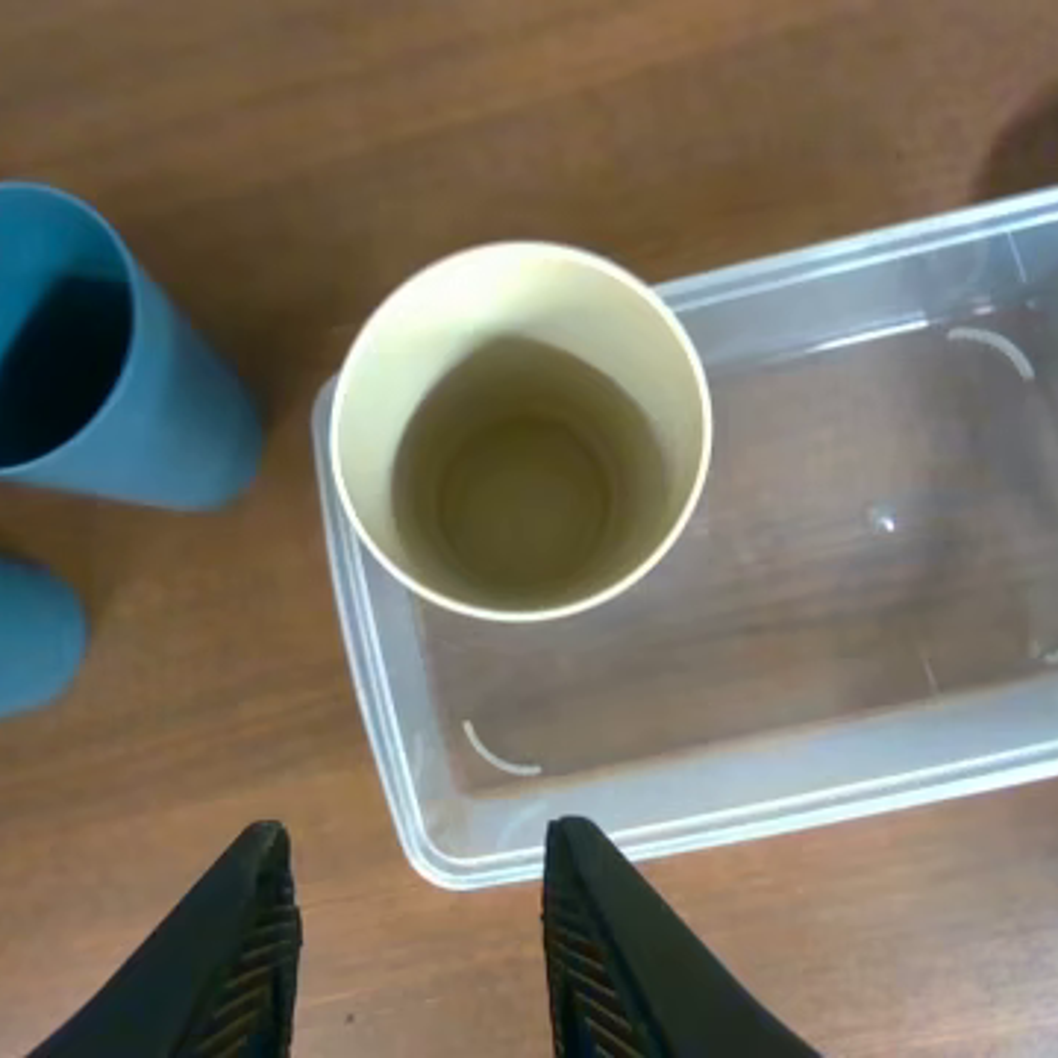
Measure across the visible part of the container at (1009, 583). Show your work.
Actual size: about 18.5 cm
Opposite edges: (774, 259), (900, 806)
Size in pixels = sqrt((900 - 774)^2 + (806 - 259)^2) = 561 px
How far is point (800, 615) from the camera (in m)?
0.408
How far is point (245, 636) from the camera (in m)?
0.434
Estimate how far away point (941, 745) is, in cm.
34.6
